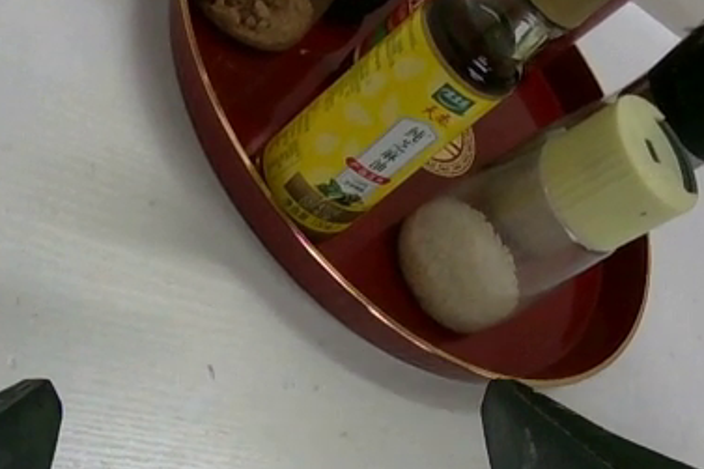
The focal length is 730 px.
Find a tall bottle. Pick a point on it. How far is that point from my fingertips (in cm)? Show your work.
Where the fingertips would meet: pixel (267, 396), depth ≈ 14.9 cm
Tall bottle: pixel (460, 53), depth ≈ 20.5 cm
Forward = object depth − fingertip depth = 20.5 − 14.9 = 5.6 cm
Right of the fingertips ≈ 5.3 cm
Down from the fingertips ≈ -9.0 cm
Total distance = √(forward² + right² + down²) = √(5.6² + 5.3² + (-9.0)²) = 11.9 cm
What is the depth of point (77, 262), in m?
0.235
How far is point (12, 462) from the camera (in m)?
0.127
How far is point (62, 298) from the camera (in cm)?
22.7
